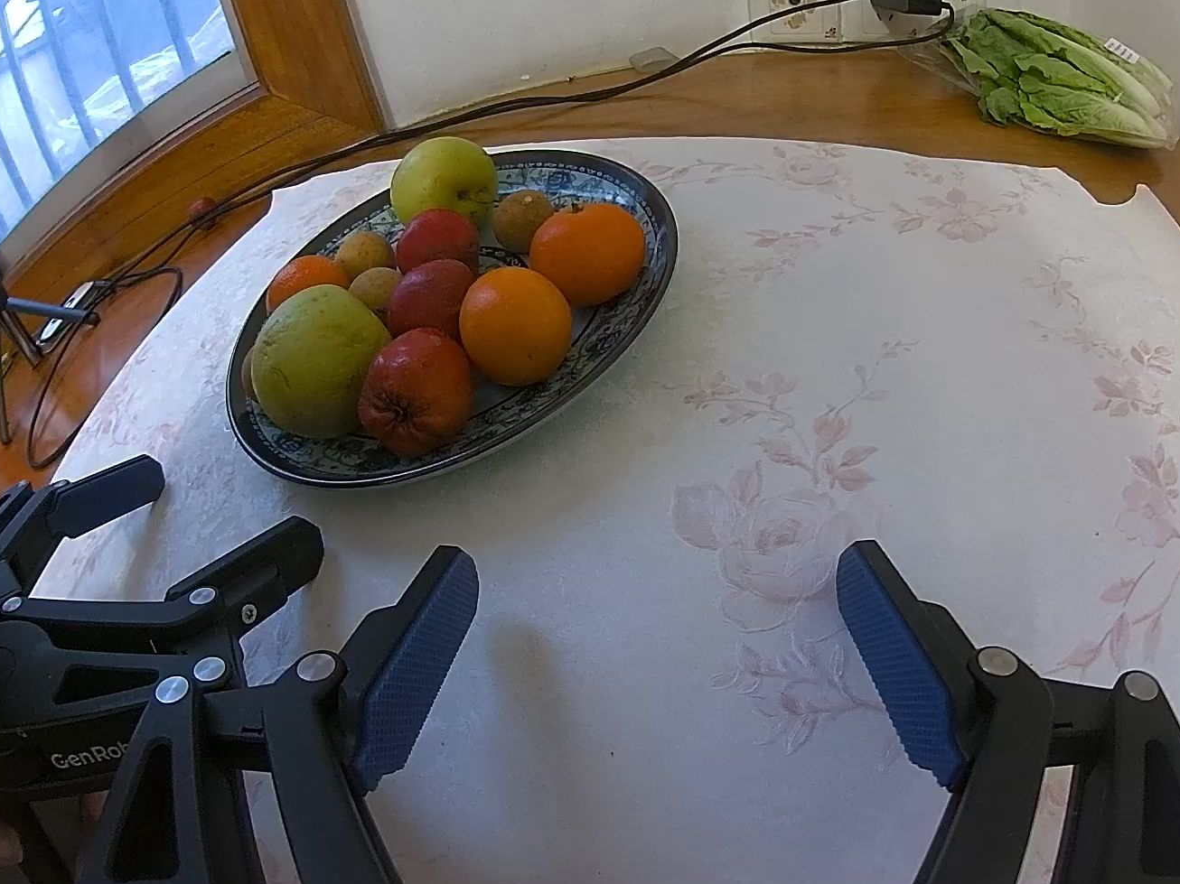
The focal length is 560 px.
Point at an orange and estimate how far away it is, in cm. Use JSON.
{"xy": [514, 321], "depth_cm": 14.7}
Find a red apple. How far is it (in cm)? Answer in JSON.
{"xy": [414, 405], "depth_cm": 13.0}
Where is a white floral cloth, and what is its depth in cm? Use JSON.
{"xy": [1006, 377], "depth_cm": 15.3}
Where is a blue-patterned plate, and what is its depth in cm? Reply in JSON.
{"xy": [343, 463], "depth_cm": 14.5}
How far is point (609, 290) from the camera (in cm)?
16.9
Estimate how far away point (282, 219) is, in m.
0.30
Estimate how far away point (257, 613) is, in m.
0.10
